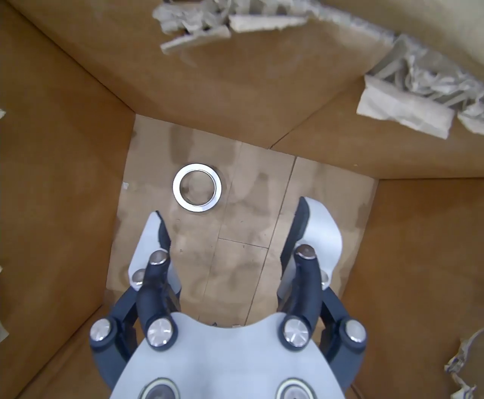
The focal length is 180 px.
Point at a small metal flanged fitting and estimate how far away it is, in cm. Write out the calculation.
Pixel: (190, 168)
Edge pixels: (173, 185), (221, 190)
Size in the image = √((221 − 173)² + (190 − 185)²) = 48 px
Real size ≈ 5.1 cm
Distance from the camera = focal length × real size ÷ size in the image = 180 × 5.1 ÷ 48 = 19.1 cm
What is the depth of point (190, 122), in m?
0.184
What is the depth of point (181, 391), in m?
0.050
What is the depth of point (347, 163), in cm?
18.5
